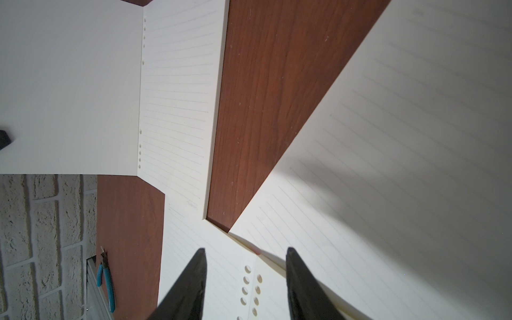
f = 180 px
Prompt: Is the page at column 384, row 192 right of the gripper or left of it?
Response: Confirmed: right.

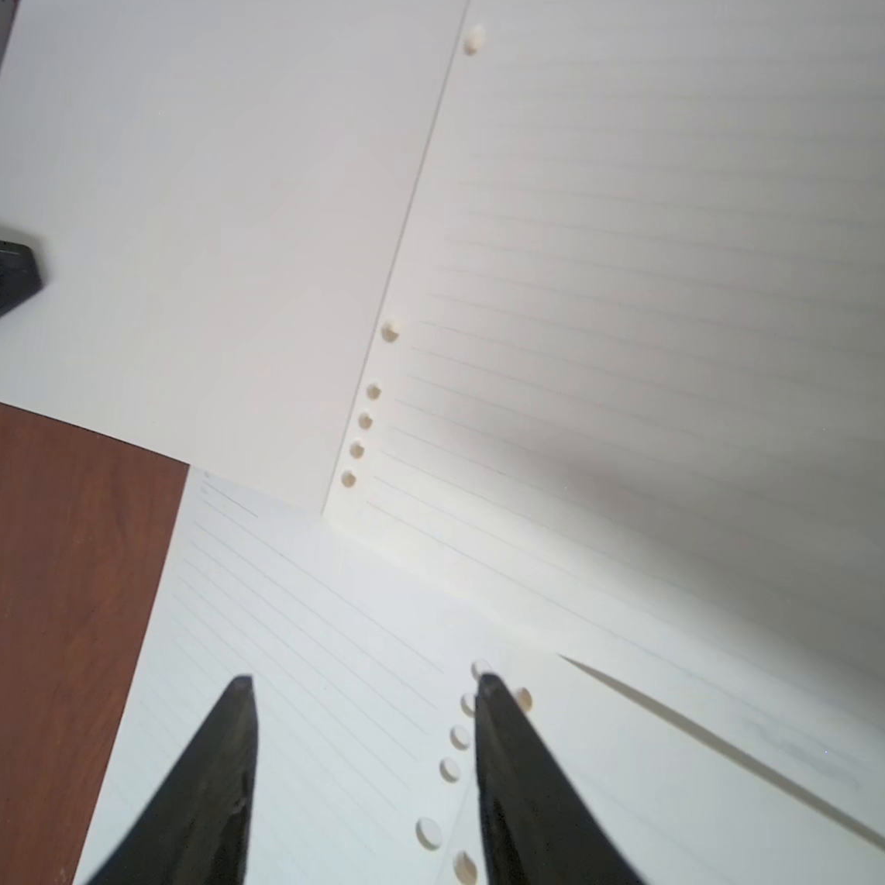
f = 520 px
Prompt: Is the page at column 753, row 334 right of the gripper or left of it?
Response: Confirmed: right.

